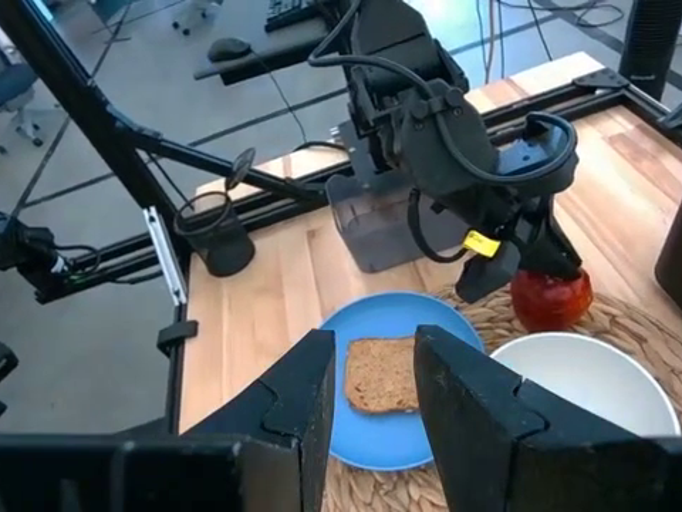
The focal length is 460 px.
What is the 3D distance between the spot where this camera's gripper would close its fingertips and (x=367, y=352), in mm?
409

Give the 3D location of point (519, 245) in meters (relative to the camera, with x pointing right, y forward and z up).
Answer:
(0.143, 0.373, 0.008)

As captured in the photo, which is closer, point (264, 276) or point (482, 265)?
point (482, 265)

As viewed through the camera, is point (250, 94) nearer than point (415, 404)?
No

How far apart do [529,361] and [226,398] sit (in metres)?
0.347

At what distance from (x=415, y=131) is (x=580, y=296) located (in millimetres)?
238

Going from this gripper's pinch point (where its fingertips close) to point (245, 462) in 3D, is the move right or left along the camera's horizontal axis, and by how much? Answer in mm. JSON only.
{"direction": "left", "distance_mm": 17}

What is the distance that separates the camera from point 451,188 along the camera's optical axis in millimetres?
329

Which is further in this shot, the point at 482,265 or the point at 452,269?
the point at 452,269

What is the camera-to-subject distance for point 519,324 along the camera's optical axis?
0.505 m

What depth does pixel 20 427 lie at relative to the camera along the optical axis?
1.702 metres

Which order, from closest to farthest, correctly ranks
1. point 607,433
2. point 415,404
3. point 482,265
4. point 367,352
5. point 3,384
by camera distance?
1. point 607,433
2. point 482,265
3. point 415,404
4. point 367,352
5. point 3,384

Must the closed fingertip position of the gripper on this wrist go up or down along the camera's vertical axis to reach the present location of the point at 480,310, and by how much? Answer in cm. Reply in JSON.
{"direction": "down", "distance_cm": 4.3}

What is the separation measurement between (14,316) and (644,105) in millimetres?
2558

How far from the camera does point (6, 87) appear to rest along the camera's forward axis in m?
3.455

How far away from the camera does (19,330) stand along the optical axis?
2096 millimetres

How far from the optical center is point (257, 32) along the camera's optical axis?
1.176m

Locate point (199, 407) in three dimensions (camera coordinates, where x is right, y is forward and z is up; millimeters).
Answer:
(-172, 557, -184)

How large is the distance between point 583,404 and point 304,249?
41.9 cm

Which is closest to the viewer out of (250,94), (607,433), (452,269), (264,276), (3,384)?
(607,433)

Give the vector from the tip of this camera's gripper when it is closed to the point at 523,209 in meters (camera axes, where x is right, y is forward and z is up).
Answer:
(0.147, 0.288, 0.059)

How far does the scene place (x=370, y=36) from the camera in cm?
38.7

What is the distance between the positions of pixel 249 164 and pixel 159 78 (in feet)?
11.754

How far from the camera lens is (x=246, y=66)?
3.711ft

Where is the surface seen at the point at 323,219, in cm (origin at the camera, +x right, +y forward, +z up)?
(-2.8, 73.0, 5.7)

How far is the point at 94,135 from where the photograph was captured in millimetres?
599

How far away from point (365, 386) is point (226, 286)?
29.9 cm
